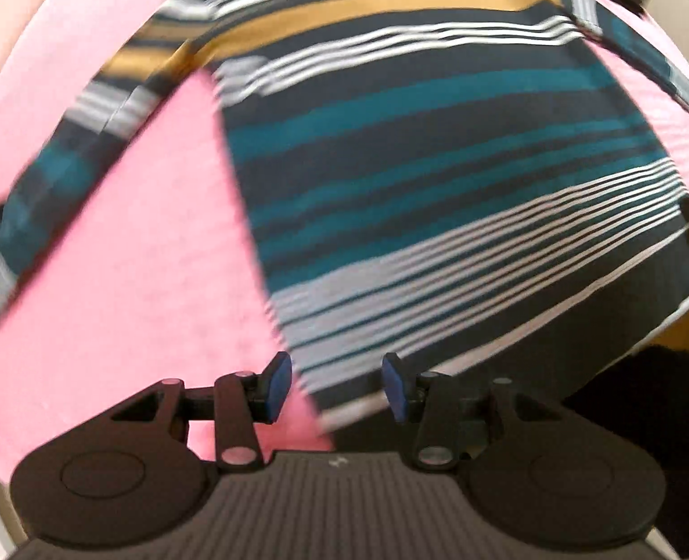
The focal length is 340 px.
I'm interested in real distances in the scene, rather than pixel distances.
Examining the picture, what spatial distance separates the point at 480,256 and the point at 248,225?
0.16 m

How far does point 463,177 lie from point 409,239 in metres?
0.06

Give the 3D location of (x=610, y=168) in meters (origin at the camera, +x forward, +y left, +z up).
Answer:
(0.223, -0.250, 0.105)

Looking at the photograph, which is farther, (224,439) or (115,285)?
(115,285)

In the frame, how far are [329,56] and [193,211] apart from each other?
0.17 meters

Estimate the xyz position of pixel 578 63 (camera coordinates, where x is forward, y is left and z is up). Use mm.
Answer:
(242, -265, 244)

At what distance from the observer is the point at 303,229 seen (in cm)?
21.5

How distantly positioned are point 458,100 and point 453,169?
0.225ft

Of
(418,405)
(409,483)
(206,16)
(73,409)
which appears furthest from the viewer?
(206,16)

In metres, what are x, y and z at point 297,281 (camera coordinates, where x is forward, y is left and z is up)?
(0.210, 0.030, -0.001)

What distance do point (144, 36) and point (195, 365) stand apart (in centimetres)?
37.9

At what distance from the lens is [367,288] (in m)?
0.21

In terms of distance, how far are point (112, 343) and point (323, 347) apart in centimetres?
17.1

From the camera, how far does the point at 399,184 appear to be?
0.721 ft

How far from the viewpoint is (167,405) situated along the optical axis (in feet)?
0.25

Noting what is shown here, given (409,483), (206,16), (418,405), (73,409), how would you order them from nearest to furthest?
(409,483), (418,405), (73,409), (206,16)

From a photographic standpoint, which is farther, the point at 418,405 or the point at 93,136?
the point at 93,136

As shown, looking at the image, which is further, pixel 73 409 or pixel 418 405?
pixel 73 409

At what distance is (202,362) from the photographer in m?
0.21

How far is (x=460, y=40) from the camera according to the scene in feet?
0.79

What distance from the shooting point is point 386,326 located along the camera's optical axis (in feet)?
0.67

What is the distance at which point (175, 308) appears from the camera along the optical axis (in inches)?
8.48

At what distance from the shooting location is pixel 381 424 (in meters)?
0.20
